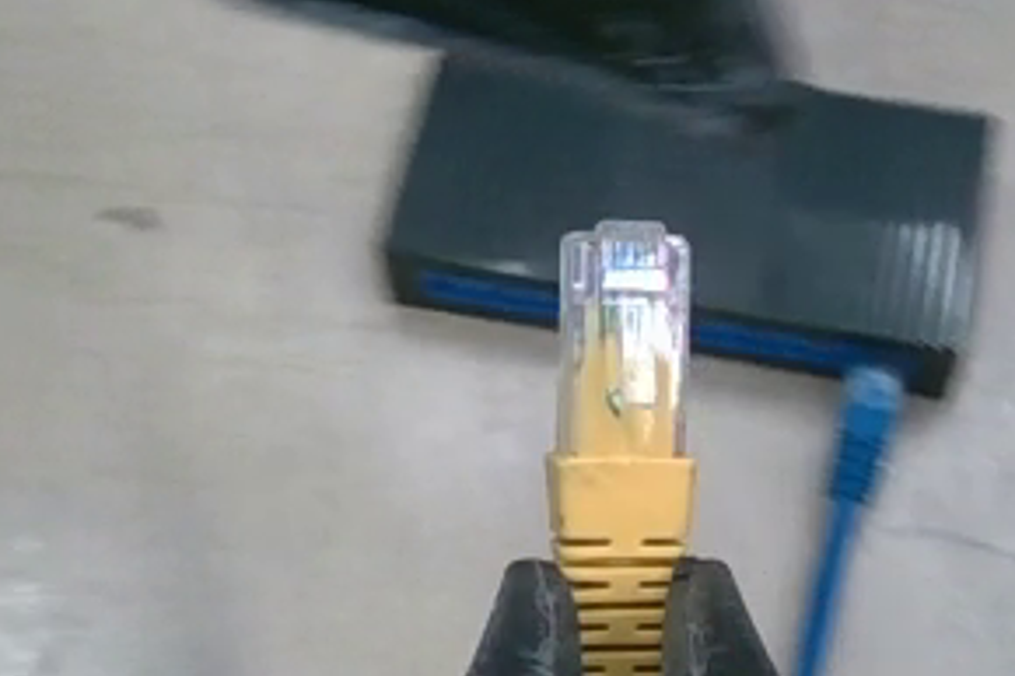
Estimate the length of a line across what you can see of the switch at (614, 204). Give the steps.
Actual span ≈ 13.8 cm
Endpoints: (399, 172), (977, 259)
Span in the image = √((977 - 399)² + (259 - 172)²) = 585 px
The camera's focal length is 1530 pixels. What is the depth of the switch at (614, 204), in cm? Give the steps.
Distance = focal length × actual span / span in the image = 1530 × 13.8 / 585 = 36.1 cm
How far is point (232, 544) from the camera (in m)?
0.357
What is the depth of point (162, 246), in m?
0.386
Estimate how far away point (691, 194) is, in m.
0.362
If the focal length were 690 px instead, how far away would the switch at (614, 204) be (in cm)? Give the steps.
Distance = focal length × actual span / span in the image = 690 × 13.8 / 585 = 16.3 cm
